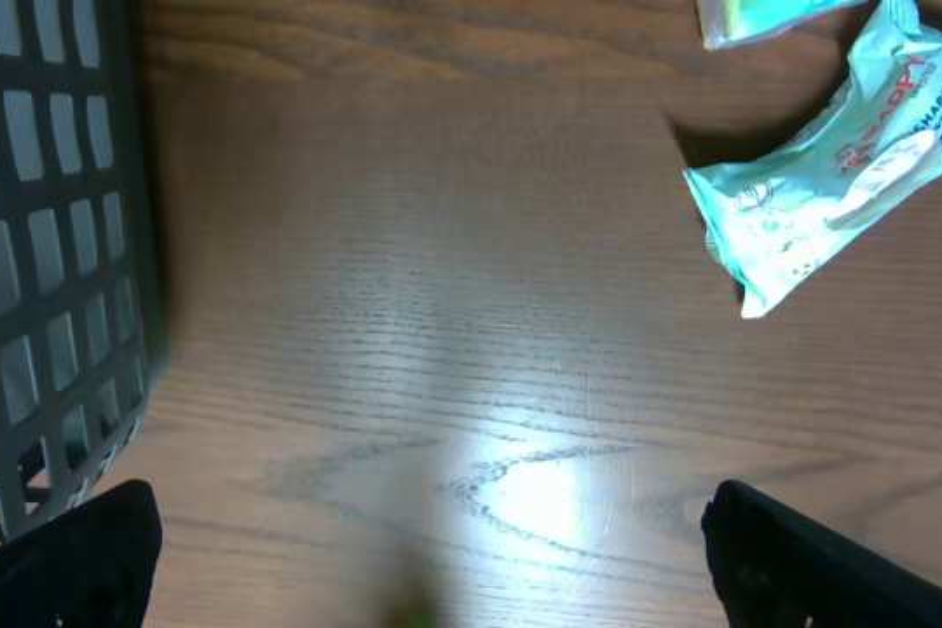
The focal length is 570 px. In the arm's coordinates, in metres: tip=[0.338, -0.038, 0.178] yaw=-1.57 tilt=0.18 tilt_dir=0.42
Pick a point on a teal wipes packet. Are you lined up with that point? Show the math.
Teal wipes packet: pixel (789, 206)
Where the gripper would land: (453, 272)
Error right in the image ≈ 0.128 m
Error up in the image ≈ 0.040 m
Image right, in the arm's axes = (cos(yaw), sin(yaw)) = (cos(-1.57), sin(-1.57)) = (0.001, -1.000)
Image up, in the arm's axes = (-sin(yaw), cos(yaw)) = (1.000, 0.001)
Move = error right × image right + error up × image up = 0.128 × (0.001, -1.000) + 0.040 × (1.000, 0.001) = (0.040, -0.128) m
Goal = tip + move = (0.338, -0.038) + (0.040, -0.128) = (0.378, -0.166) m
Distance to move = √(0.040² + (-0.128)²) = 0.134 m
Lined up (within 0.02 m)? 0.134 ≥ 0.02, so no
